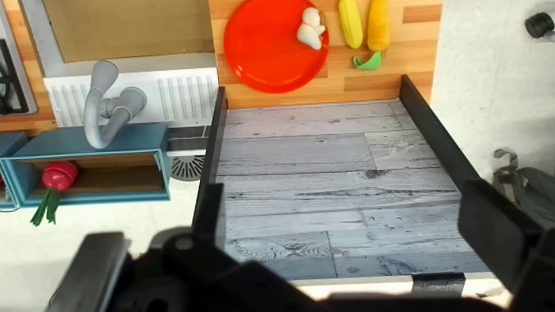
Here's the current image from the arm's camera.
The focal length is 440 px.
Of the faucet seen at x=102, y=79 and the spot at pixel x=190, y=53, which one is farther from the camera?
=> Farther: the spot at pixel x=190, y=53
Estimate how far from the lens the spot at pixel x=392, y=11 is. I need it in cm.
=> 71.8 centimeters from the camera.
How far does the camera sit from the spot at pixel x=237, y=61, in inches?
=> Its depth is about 29.6 inches.
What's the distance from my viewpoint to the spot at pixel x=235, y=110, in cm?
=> About 80.0 centimeters from the camera.
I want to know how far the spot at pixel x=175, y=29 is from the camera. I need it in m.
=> Estimated at 0.833 meters.
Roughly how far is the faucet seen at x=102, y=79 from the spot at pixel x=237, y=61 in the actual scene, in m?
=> Close to 0.235 meters.
